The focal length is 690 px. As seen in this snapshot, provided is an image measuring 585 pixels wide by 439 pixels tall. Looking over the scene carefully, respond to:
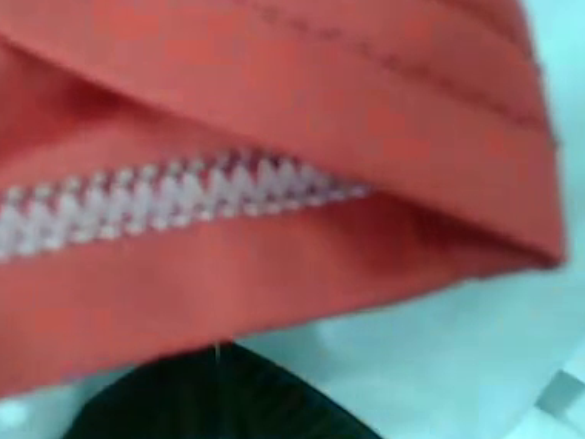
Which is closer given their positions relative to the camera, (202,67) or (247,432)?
(202,67)

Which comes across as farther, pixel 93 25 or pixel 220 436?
pixel 220 436

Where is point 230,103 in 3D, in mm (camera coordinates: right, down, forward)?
(-5, -10, 60)

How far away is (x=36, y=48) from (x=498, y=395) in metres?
0.10

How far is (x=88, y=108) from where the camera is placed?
2.59 inches

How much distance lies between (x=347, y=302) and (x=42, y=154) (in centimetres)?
3.2

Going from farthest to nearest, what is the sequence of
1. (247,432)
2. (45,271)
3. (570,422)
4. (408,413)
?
(570,422) → (408,413) → (247,432) → (45,271)

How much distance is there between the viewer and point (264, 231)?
0.217 ft

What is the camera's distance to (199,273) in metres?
0.06

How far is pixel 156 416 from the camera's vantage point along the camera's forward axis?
0.10 m

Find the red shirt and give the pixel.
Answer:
(150, 68)

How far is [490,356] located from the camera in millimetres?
127

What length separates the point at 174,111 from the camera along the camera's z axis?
60 millimetres

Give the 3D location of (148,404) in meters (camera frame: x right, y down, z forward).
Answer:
(-0.023, 0.029, 0.108)

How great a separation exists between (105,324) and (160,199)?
0.041ft

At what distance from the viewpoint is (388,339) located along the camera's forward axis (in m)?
0.12

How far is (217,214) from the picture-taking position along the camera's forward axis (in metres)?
0.07
